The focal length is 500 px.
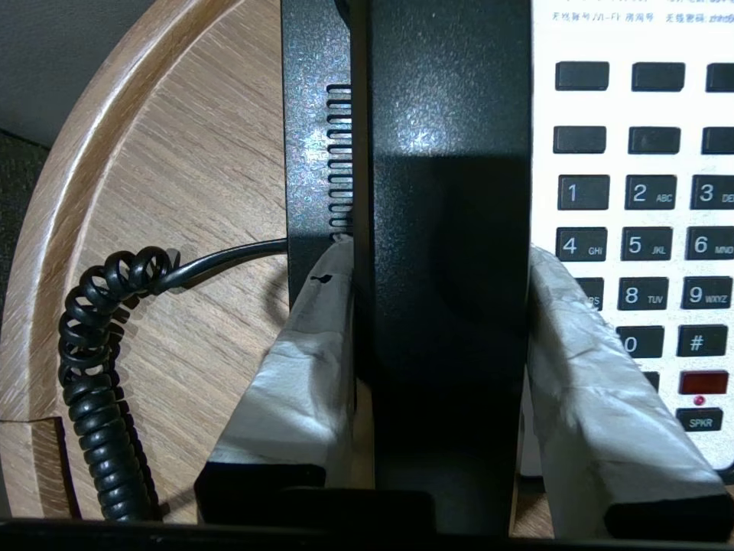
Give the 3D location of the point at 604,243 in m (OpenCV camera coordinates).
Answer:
(0.072, -0.010, 0.147)

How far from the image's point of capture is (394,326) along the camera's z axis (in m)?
0.111

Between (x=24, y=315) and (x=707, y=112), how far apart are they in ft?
0.764

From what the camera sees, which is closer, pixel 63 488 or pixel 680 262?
pixel 680 262

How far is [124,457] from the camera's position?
0.601ft

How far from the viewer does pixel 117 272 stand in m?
0.175

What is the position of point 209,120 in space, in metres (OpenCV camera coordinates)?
(-0.056, -0.056, 0.182)

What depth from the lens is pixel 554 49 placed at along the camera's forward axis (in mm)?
138

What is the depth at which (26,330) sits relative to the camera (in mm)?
181

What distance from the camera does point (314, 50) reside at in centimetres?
15.8

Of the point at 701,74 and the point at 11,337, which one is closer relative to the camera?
the point at 701,74

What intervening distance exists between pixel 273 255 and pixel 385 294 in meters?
0.084

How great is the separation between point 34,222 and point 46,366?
52 mm

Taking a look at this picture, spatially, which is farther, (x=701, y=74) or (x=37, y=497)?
(x=37, y=497)

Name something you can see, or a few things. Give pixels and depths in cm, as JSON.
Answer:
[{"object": "phone handset", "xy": [447, 229], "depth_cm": 10.9}]

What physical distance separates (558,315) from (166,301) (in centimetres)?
14.1

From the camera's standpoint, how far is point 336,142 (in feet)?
0.529

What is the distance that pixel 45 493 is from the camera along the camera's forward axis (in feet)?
0.607
